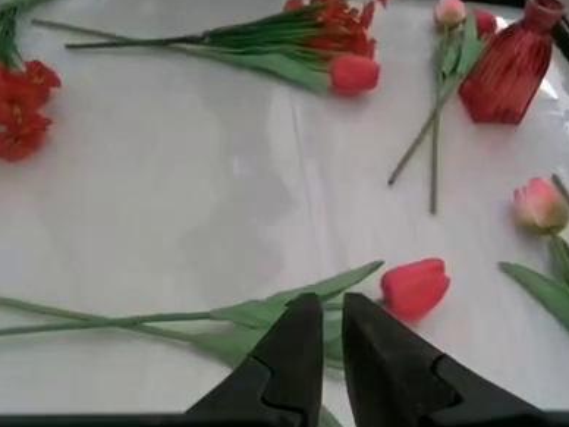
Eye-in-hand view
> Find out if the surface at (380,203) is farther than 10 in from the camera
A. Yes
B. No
A. Yes
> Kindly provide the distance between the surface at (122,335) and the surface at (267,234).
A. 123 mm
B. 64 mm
A. 123 mm
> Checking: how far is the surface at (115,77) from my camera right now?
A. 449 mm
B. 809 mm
A. 449 mm
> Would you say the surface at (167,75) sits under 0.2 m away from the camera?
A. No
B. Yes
A. No
